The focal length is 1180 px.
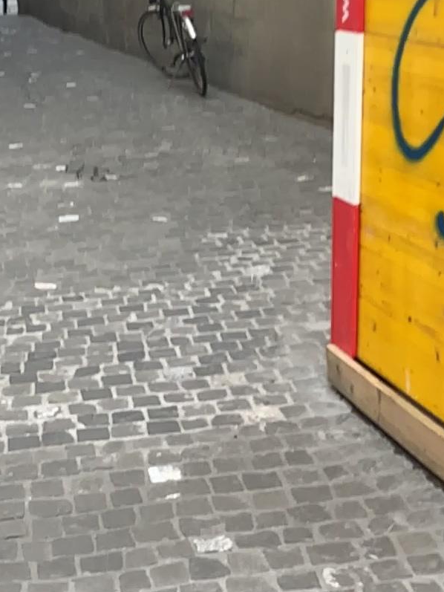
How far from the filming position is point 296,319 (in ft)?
15.1

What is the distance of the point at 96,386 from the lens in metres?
4.01

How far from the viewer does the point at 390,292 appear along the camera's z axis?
351 cm

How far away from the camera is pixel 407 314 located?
3.43 meters

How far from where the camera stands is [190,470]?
133 inches

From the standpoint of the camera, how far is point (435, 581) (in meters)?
2.76

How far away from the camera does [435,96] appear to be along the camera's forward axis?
3.11m

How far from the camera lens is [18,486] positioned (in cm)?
333
